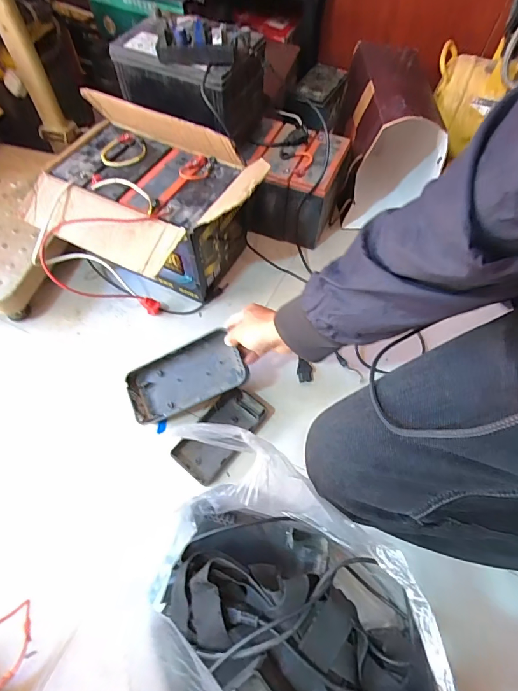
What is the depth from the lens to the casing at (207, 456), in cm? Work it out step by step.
Edge pixels: (256, 395), (186, 472)
Actual size across the line of sight ≈ 17.9 cm
Apparent size = √((256 - 186)² + (472 - 395)²) = 104 px
Focal length ≈ 390 px
Depth = focal length · actual size / apparent size = 390 · 17.9 / 104 = 67.1 cm
